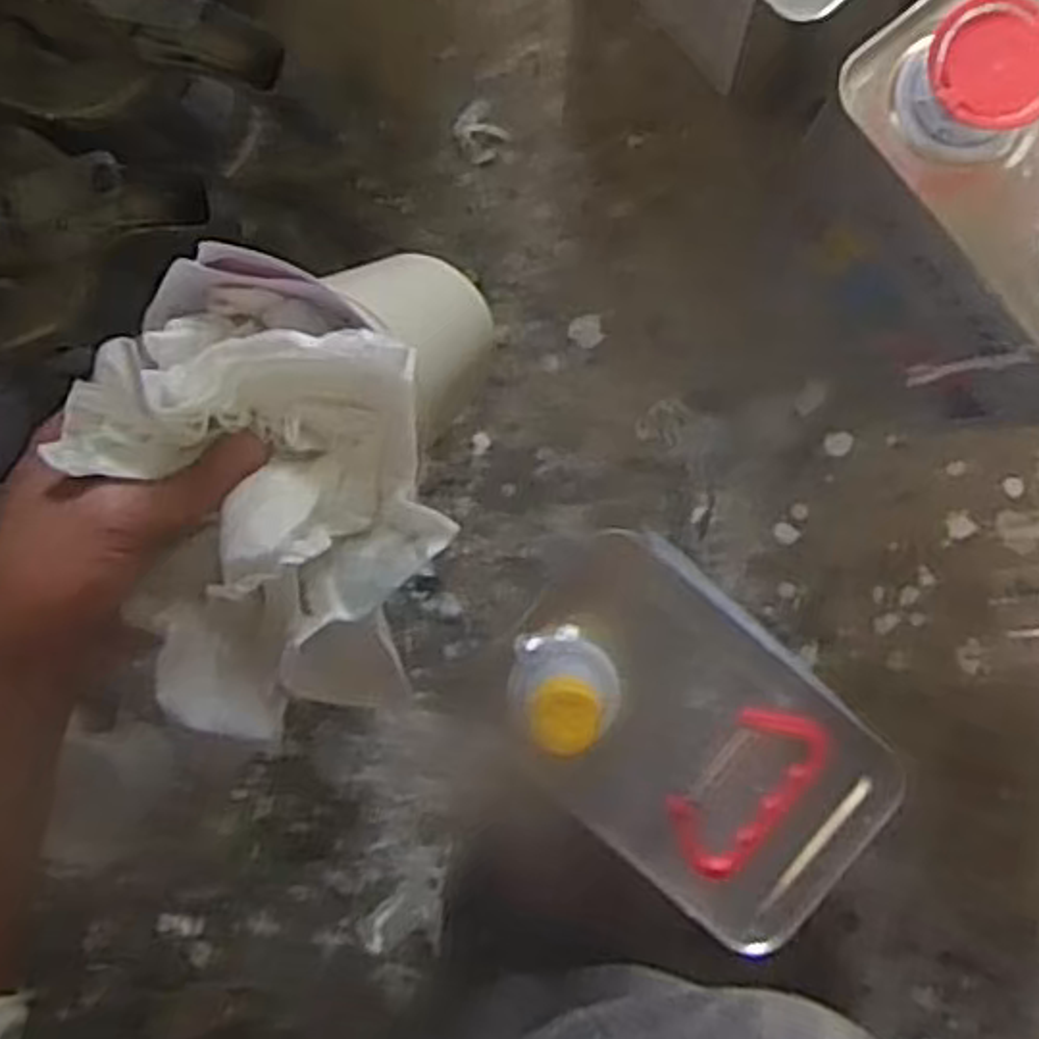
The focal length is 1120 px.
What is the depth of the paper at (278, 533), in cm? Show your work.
Opposite edges: (247, 248), (247, 743)
Physical span ≈ 16.6 cm
Span in pixels = 743 - 248 = 495 px
Distance from the camera = focal length × physical span / span in pixels = 1120 × 16.6 / 495 = 37.6 cm
